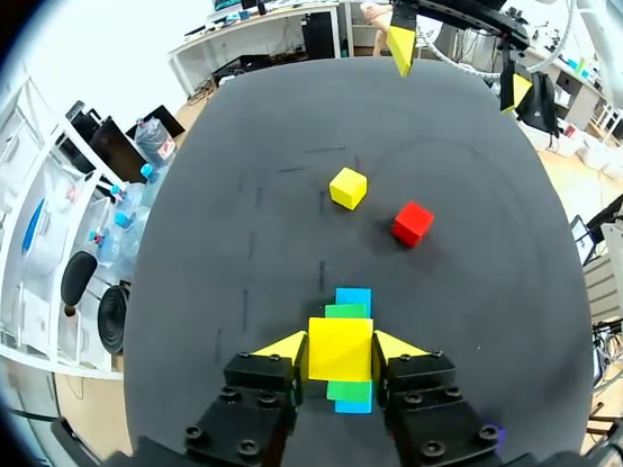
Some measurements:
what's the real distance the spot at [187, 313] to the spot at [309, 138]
They're about 29.6 centimeters apart.

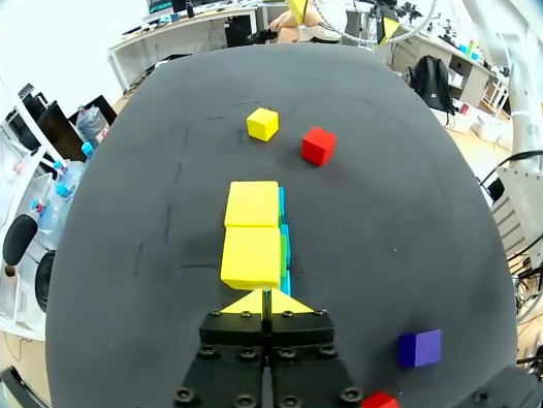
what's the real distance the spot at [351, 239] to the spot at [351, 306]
They're about 6.8 centimeters apart.

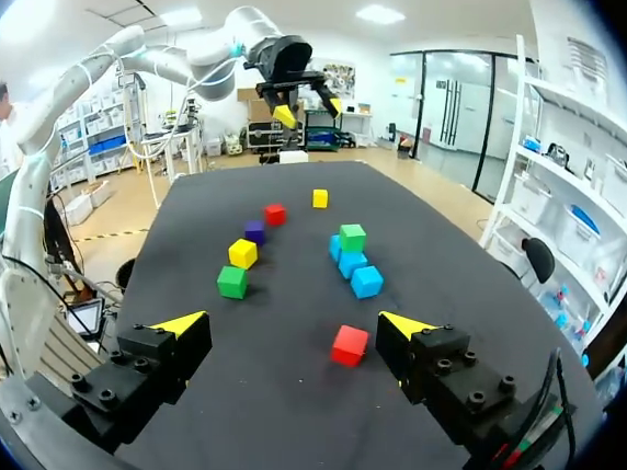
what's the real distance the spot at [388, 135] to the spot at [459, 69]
They're about 234.6 centimeters apart.

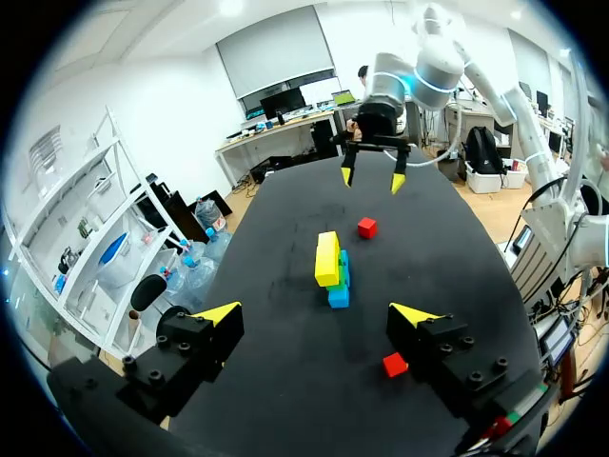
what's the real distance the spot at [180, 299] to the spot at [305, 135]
They're about 293.5 centimeters apart.

